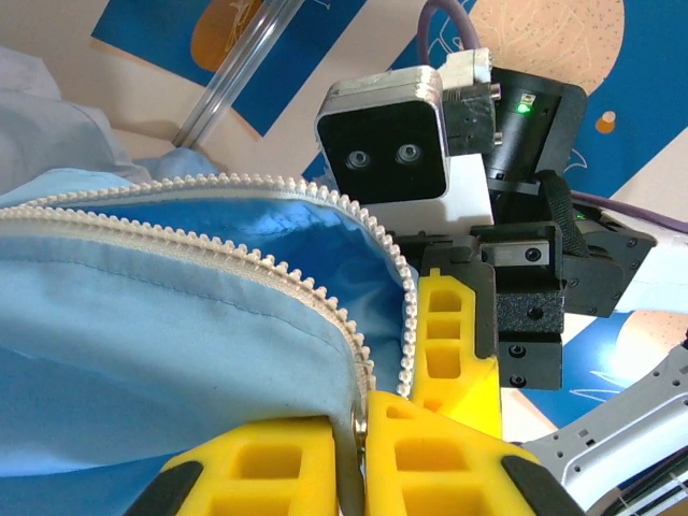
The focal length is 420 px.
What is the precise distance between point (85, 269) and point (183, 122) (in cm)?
82.1

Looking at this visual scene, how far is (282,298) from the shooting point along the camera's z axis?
93 millimetres

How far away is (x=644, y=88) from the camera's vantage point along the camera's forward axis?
607 millimetres

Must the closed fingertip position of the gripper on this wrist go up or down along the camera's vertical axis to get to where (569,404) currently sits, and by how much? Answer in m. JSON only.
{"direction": "down", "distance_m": 0.208}

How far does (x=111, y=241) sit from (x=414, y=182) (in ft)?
0.324

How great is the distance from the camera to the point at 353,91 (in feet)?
0.470

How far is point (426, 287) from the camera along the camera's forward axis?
5.74 inches

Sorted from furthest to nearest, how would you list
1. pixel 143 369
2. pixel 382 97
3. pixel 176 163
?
pixel 176 163
pixel 382 97
pixel 143 369

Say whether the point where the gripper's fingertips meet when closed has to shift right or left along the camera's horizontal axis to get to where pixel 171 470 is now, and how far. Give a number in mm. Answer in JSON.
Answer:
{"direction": "left", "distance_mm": 27}

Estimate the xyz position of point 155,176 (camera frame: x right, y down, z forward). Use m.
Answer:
(-0.260, -0.110, 0.577)

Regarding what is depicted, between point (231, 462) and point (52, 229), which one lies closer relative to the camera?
point (231, 462)

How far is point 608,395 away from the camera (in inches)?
26.39

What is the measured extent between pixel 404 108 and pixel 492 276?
6.3 centimetres

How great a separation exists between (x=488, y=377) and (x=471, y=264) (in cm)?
4.4

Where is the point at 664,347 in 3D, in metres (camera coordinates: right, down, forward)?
(0.488, 0.138, 0.637)

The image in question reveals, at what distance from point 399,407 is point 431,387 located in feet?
0.133

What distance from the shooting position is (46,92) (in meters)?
0.448

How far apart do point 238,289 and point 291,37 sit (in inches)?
32.08

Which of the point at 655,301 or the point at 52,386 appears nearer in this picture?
the point at 52,386

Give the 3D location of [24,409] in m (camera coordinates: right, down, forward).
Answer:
(-0.082, 0.039, 0.107)

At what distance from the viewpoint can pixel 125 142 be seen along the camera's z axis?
69.0 cm

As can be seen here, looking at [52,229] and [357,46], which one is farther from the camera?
[357,46]

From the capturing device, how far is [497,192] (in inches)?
8.83

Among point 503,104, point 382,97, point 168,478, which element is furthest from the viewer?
point 503,104

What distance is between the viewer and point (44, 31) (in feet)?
1.725

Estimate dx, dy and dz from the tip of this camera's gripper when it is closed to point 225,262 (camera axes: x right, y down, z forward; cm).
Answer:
(-2.8, -3.4, 0.1)

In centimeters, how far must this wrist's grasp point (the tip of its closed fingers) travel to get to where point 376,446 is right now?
2.7
